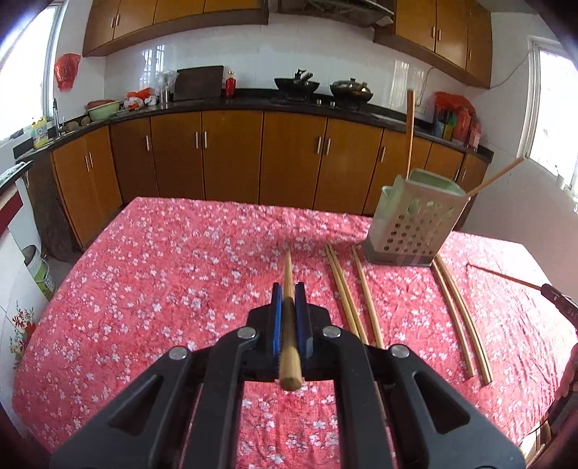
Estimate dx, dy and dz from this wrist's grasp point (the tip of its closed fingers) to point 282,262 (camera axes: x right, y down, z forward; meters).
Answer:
(-0.008, 0.004, 0.186)

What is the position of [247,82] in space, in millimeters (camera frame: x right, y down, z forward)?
(-334, -1268, 1493)

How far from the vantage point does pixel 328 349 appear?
0.074m

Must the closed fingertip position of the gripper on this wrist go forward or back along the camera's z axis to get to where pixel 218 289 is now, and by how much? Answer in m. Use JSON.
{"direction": "forward", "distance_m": 0.134}

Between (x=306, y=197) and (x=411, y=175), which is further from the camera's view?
(x=306, y=197)

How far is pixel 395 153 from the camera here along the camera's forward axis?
1.338 metres

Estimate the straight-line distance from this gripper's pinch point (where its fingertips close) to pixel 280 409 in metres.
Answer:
0.127

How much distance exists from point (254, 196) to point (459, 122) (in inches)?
74.92

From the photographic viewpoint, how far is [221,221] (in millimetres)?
380

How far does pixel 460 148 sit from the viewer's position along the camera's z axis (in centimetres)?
126.4

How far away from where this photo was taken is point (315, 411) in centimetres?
15.7

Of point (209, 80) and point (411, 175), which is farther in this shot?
point (209, 80)

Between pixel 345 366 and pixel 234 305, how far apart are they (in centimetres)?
21.0

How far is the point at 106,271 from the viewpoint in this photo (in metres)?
0.246

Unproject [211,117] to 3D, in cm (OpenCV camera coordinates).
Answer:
(-46.6, -72.4, 116.4)

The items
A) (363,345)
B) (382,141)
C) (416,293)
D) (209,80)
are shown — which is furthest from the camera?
(209,80)

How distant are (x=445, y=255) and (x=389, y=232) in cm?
19.6

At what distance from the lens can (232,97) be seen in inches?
57.81

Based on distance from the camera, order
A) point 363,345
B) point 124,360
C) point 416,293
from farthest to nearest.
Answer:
point 416,293 > point 124,360 > point 363,345

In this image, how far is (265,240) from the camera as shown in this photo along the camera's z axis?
1.153ft

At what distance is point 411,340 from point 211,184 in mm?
1482

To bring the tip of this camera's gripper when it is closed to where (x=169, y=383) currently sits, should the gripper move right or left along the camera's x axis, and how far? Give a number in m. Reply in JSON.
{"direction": "left", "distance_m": 0.036}

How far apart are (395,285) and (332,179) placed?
49.68 inches

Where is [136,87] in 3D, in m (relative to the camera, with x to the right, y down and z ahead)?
(-1.427, -1.402, 1.365)

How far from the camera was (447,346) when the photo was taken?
21.1cm

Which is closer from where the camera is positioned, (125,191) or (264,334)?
(264,334)

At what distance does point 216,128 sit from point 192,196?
535mm
